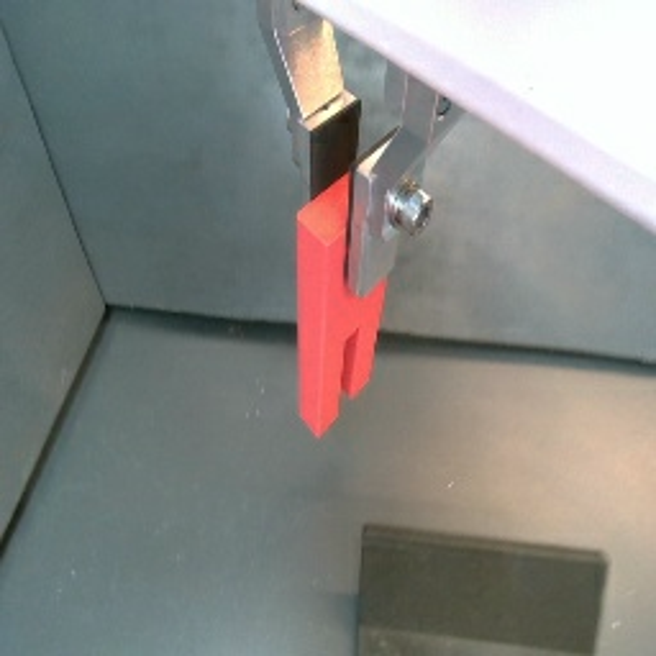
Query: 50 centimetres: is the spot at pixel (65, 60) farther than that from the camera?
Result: nope
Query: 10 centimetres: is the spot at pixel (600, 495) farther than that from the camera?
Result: yep
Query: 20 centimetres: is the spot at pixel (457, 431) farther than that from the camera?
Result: yep
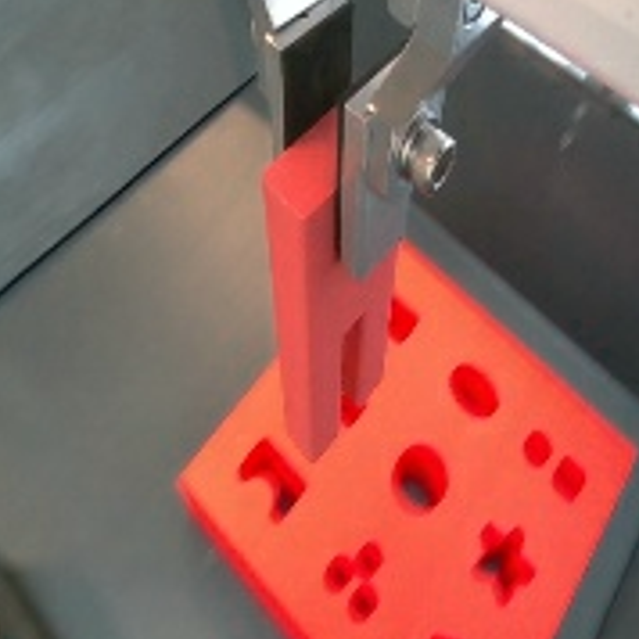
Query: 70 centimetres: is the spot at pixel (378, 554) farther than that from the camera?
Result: nope
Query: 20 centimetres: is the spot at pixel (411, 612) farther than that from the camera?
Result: yep
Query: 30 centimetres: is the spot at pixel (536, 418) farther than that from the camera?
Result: yep
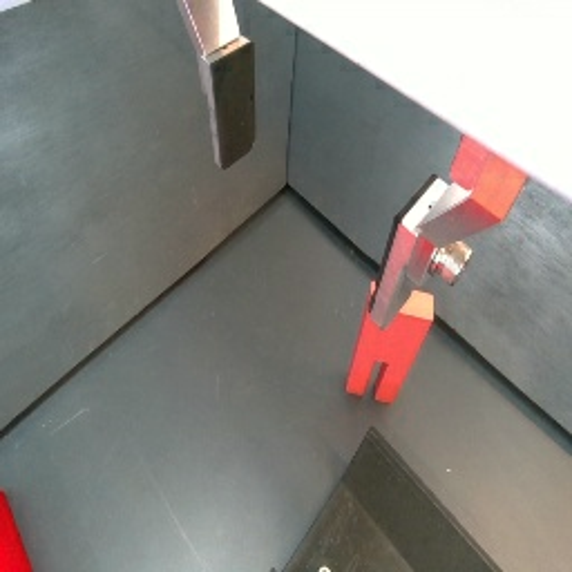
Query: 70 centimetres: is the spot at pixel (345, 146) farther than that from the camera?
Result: nope
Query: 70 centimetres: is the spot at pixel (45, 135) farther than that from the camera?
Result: nope
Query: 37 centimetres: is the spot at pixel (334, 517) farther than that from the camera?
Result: nope
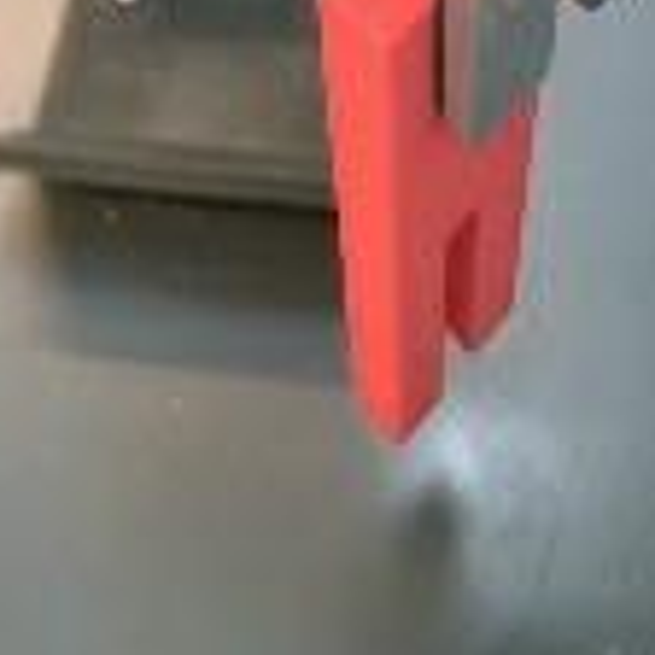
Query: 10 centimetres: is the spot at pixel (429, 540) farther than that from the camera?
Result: yep
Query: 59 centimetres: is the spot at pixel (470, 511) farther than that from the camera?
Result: nope
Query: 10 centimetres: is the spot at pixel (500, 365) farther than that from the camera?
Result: yep
